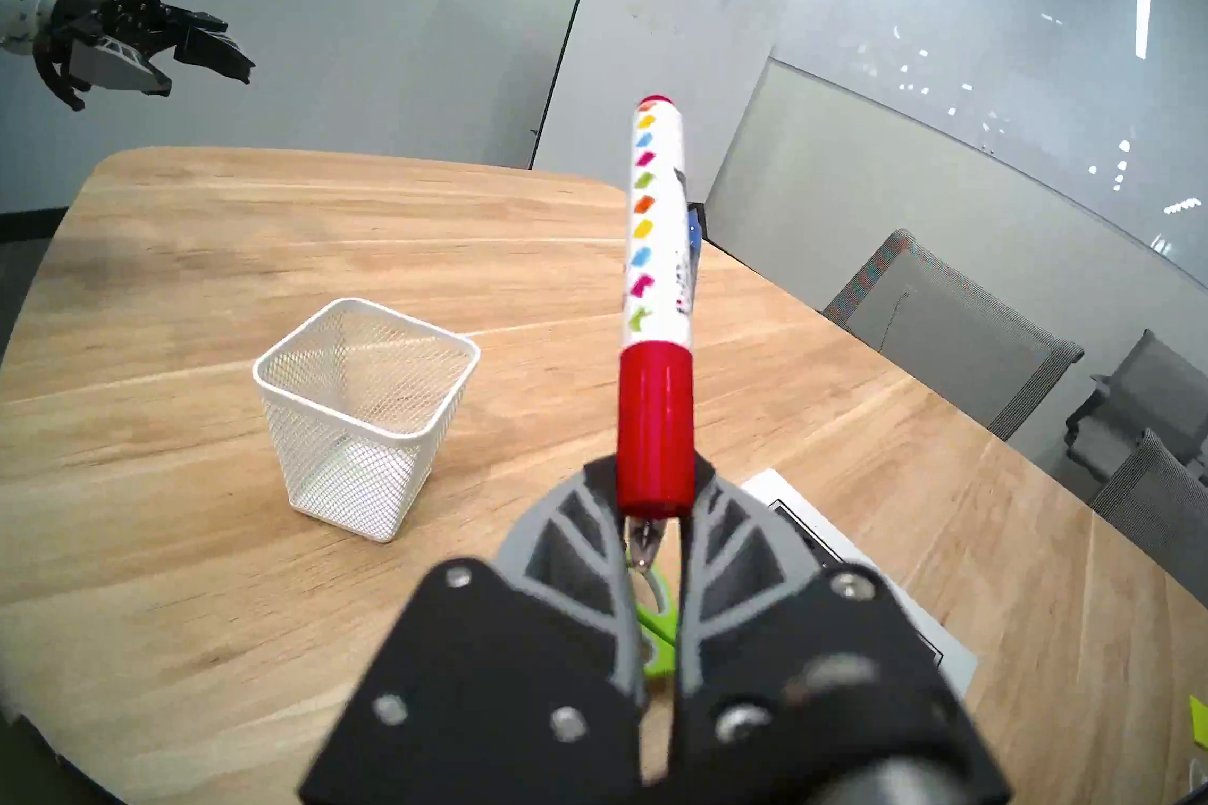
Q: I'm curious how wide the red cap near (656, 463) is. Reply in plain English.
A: Around 0.015m, I'd say.
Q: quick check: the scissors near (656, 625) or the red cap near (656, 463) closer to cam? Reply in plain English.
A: That's the red cap.
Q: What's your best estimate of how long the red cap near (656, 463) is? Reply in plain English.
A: Somewhere around 0.036m.
